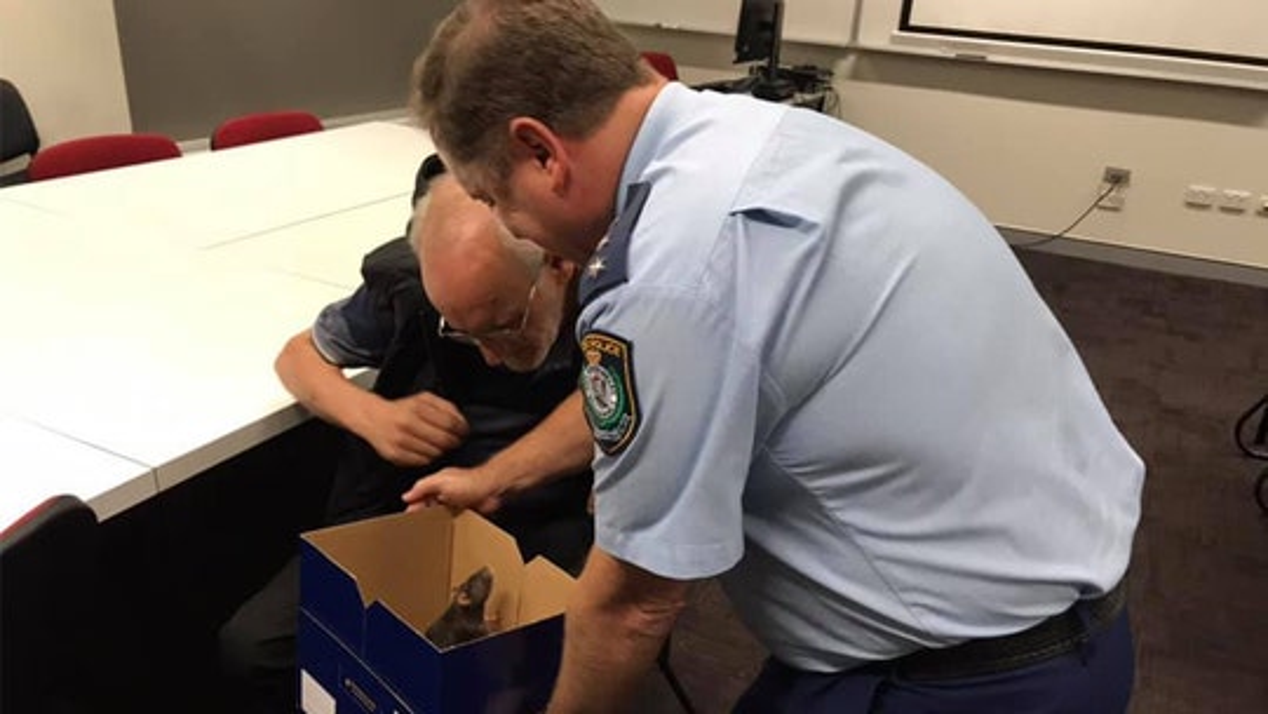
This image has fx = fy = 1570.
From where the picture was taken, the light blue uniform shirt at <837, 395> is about 1.58 m away.
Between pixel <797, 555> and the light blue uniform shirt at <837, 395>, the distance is 0.20 m.
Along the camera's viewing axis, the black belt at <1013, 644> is 1.69 m out.
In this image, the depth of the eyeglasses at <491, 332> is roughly 2.07 m.
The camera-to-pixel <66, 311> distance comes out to 2.41 m.
